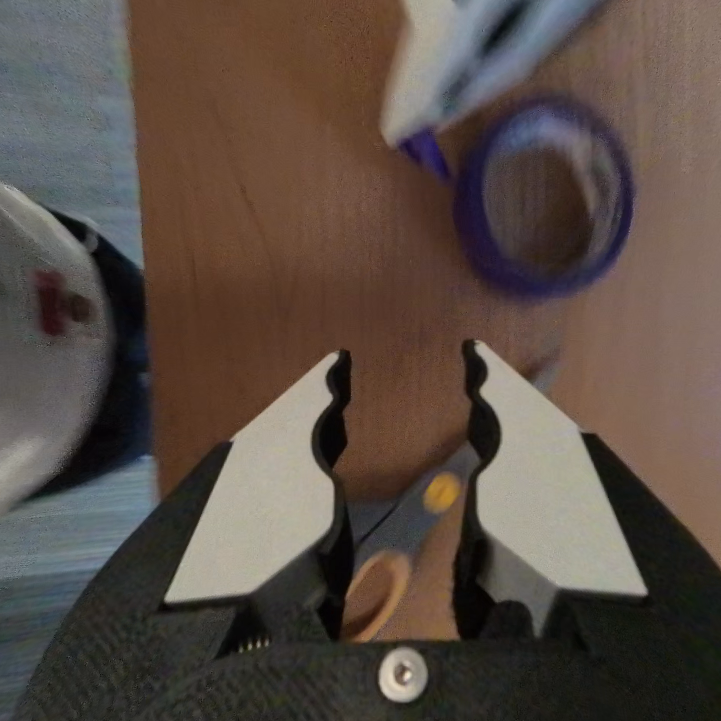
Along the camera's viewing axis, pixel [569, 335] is 237 mm out.
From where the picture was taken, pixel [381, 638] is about 223 mm away.
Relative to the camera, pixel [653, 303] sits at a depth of 242 mm.
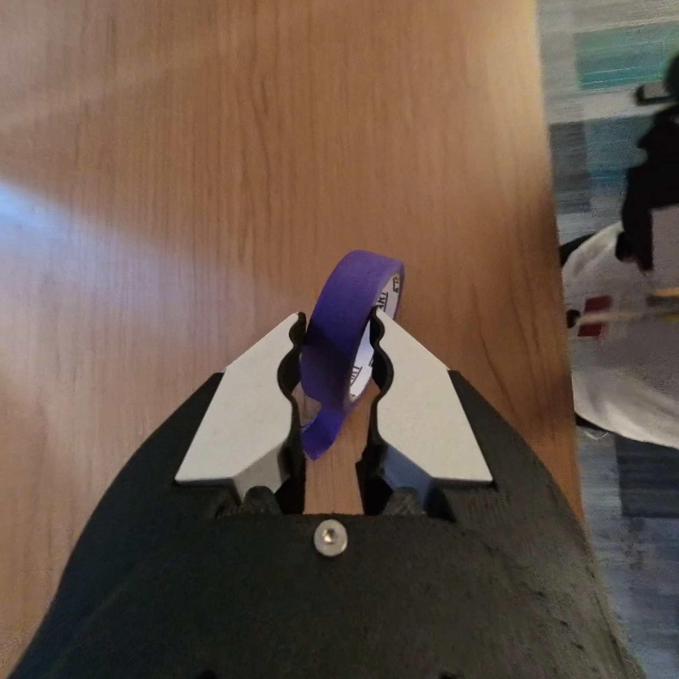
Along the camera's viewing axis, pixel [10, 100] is 269 mm out.
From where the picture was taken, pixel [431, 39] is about 235 mm away.
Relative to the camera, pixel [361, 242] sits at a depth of 229 mm.
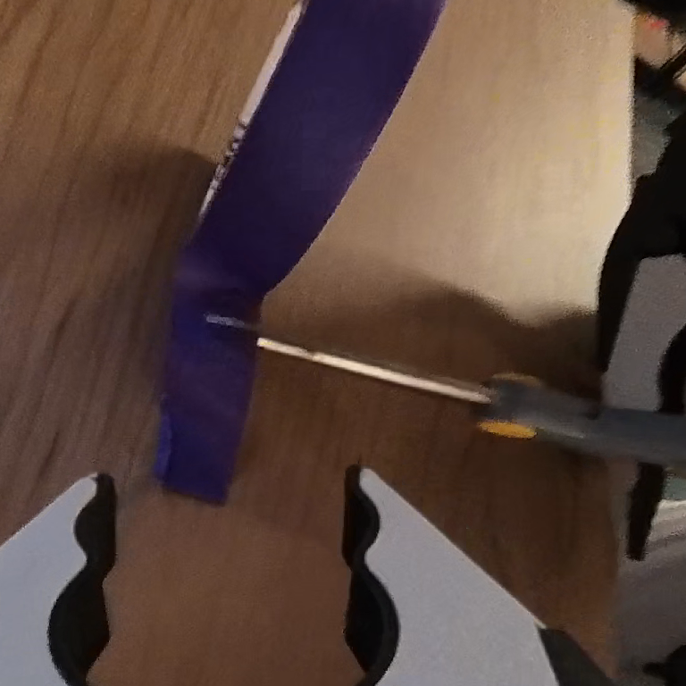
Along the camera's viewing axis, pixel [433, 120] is 321 mm out.
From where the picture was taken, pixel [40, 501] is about 172 mm away.
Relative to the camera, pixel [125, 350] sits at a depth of 205 mm.
